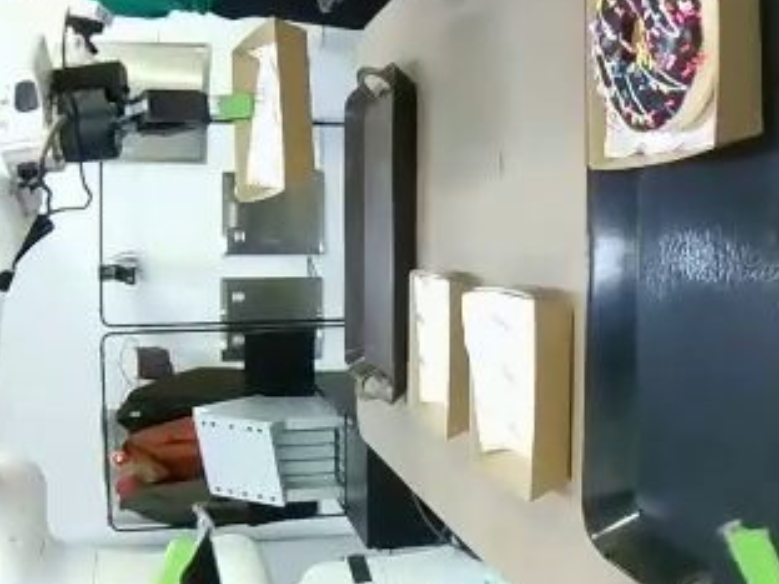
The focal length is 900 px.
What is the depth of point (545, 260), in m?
0.660
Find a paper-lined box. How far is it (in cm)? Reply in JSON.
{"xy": [520, 330], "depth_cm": 65.3}
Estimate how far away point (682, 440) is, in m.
0.473
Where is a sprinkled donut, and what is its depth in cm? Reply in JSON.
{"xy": [647, 33], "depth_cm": 42.8}
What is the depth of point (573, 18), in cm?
59.9
